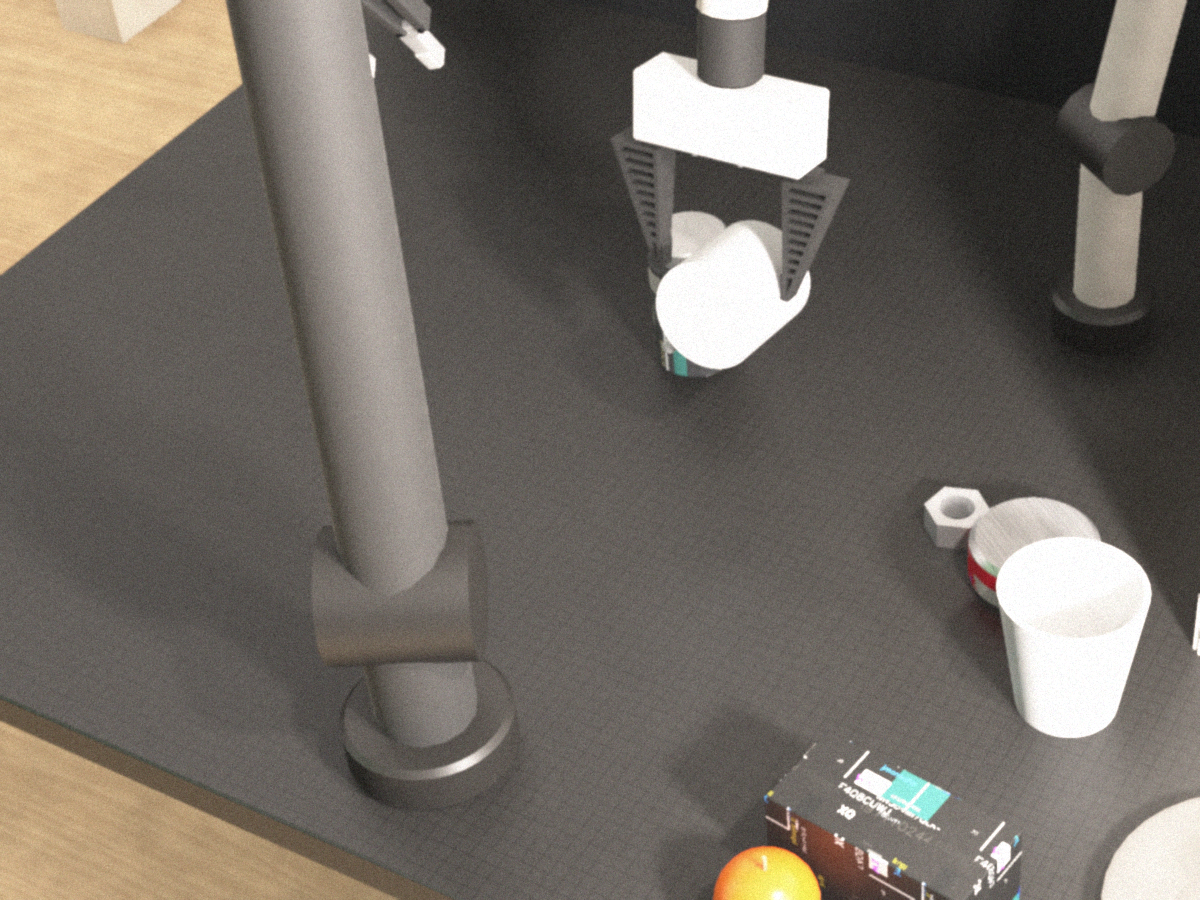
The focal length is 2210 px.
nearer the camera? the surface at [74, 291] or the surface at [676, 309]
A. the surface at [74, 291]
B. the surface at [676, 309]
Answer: B. the surface at [676, 309]
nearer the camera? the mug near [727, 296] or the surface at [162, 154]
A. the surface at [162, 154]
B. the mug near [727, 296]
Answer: B. the mug near [727, 296]
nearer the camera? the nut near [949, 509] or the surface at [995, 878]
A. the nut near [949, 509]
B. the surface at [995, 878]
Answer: B. the surface at [995, 878]
